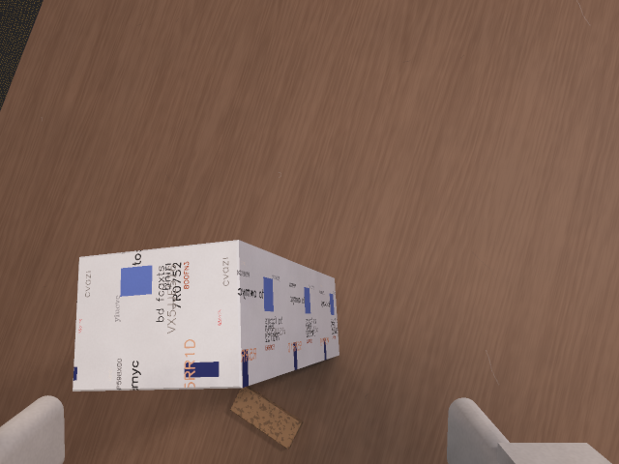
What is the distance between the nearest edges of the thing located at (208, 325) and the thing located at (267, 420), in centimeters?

2.0 centimetres

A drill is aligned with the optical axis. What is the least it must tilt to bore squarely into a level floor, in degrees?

19 deg

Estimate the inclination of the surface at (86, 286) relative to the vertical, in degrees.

90 deg

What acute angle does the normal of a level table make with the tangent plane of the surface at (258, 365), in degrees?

0 deg

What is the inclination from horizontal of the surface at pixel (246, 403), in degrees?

0 deg

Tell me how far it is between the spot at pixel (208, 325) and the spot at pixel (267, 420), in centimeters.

20.1 centimetres

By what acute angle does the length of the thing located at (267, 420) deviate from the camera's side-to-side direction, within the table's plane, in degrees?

28 deg

